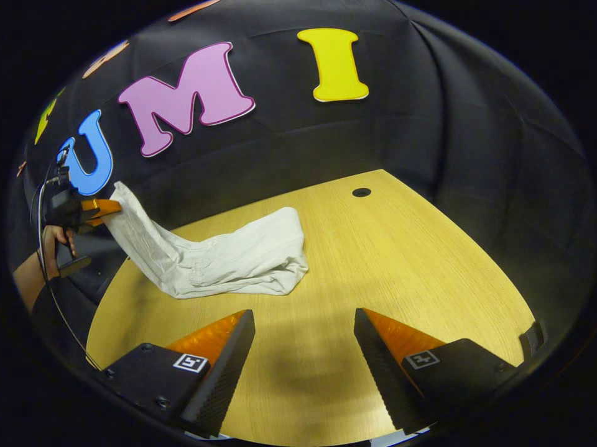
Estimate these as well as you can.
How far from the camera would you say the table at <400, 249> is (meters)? 0.355 m
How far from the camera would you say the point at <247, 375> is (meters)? 0.216 m
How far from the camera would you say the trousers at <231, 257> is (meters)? 0.415 m
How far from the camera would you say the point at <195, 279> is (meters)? 0.405 m
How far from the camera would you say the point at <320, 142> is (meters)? 0.565 m
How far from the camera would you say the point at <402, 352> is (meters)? 0.074 m
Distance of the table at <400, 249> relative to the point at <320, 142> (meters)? 0.423 m
